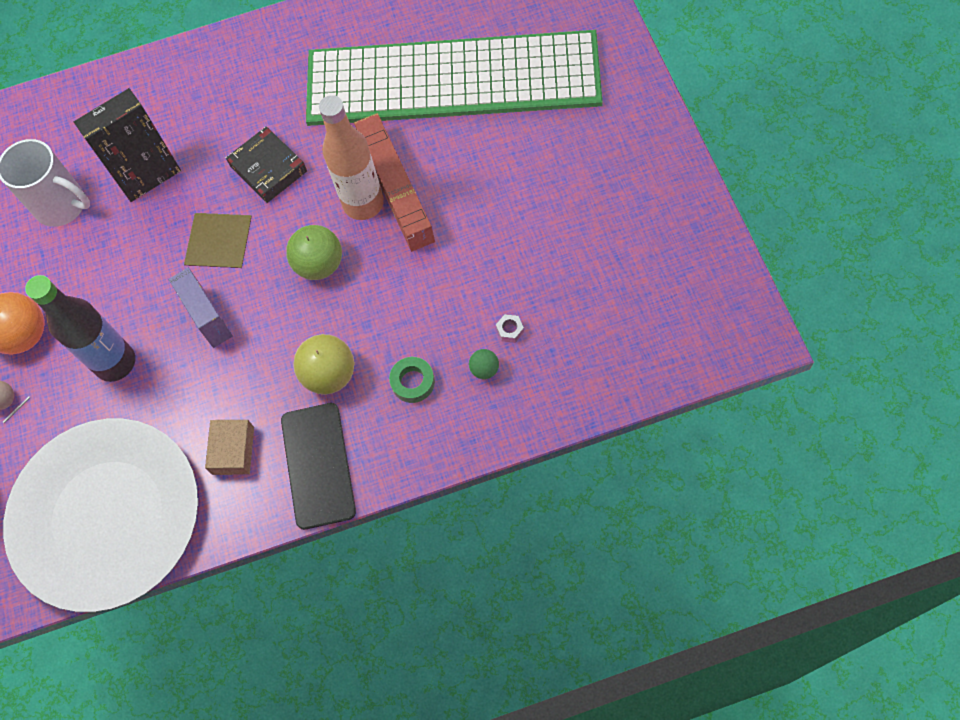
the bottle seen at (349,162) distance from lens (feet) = 4.6
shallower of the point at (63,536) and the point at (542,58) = point at (63,536)
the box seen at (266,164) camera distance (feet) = 5.1
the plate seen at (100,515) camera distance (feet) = 4.6
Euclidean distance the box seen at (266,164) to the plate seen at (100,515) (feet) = 1.8
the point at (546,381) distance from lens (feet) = 4.7
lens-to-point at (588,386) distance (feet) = 4.6
